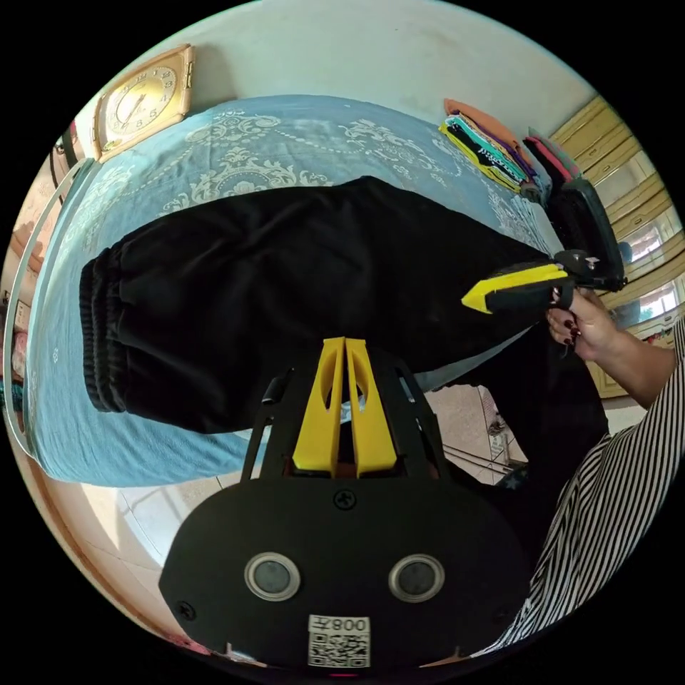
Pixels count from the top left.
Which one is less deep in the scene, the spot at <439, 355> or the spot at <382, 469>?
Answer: The spot at <382, 469>.
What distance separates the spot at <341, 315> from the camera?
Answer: 26.1cm.
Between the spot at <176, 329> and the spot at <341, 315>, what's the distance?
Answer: 20.8cm.
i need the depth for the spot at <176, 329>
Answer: 18.4cm.
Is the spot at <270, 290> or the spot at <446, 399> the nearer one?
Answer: The spot at <270, 290>.
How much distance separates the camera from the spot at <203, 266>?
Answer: 21.1cm.
